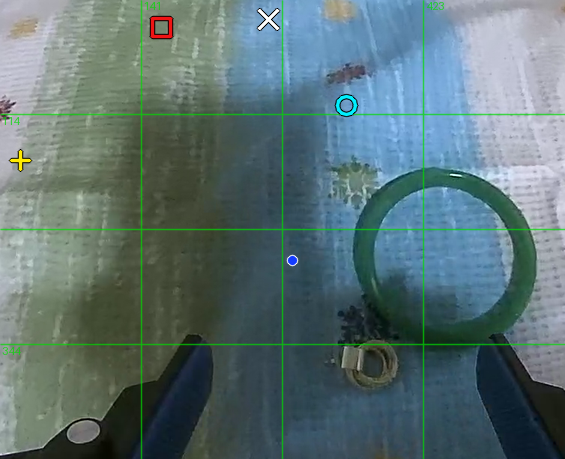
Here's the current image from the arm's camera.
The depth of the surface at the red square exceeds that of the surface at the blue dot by 2 inches.
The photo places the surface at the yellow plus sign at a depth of 8 inches.
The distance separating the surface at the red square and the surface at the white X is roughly 2 inches.
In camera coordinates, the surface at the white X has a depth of 9 inches.
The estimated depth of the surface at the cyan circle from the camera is 8 inches.
